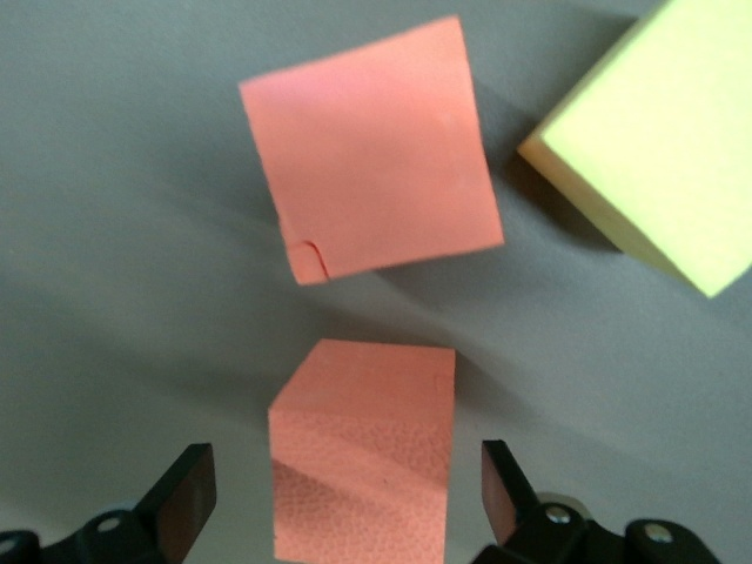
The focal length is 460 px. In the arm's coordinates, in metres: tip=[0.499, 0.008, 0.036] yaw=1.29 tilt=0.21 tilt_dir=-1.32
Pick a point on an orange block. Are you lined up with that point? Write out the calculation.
Orange block: at (361, 417)
Spot straight below the gripper: (348, 449)
Offset right in the image: about 0.011 m
Offset up in the image: about 0.027 m
Image right, in the arm's axes = (cos(yaw), sin(yaw)) = (cos(1.29), sin(1.29)) = (0.277, 0.961)
Image up, in the arm's axes = (-sin(yaw), cos(yaw)) = (-0.961, 0.277)
Move = offset right * image right + offset up * image up = 0.011 * (0.277, 0.961) + 0.027 * (-0.961, 0.277) = (-0.023, 0.018) m
Goal = tip + move = (0.499, 0.008) + (-0.023, 0.018) = (0.476, 0.026) m
Length of the move = sqrt((-0.023)^2 + 0.018^2) = 0.029 m
Lined up (within 0.02 m)? 0.029 >= 0.02, so no
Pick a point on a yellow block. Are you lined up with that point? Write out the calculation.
Yellow block: at (646, 146)
Spot straight below the gripper: (348, 449)
Offset right in the image: about 0.081 m
Offset up in the image: about 0.101 m
Image right, in the arm's axes = (cos(yaw), sin(yaw)) = (cos(1.29), sin(1.29)) = (0.277, 0.961)
Image up, in the arm's axes = (-sin(yaw), cos(yaw)) = (-0.961, 0.277)
Move = offset right * image right + offset up * image up = 0.081 * (0.277, 0.961) + 0.101 * (-0.961, 0.277) = (-0.075, 0.106) m
Goal = tip + move = (0.499, 0.008) + (-0.075, 0.106) = (0.424, 0.114) m
Length of the move = sqrt((-0.075)^2 + 0.106^2) = 0.130 m
Lined up (within 0.02 m)? 0.130 >= 0.02, so no
